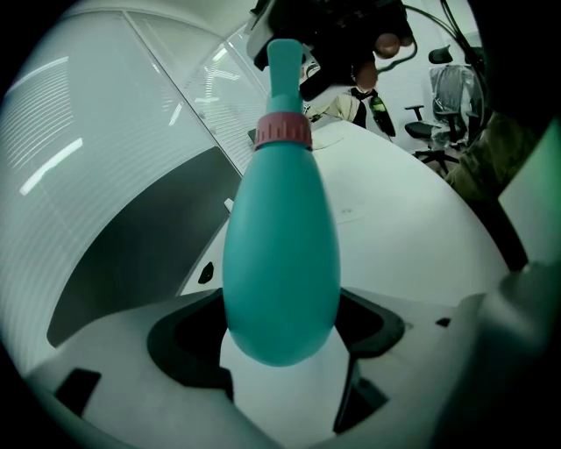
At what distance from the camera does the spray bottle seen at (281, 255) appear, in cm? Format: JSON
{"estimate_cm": 6.2}
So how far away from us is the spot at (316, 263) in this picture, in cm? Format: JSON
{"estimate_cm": 6.4}
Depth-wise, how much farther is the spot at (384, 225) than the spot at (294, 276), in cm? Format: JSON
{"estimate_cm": 8.6}
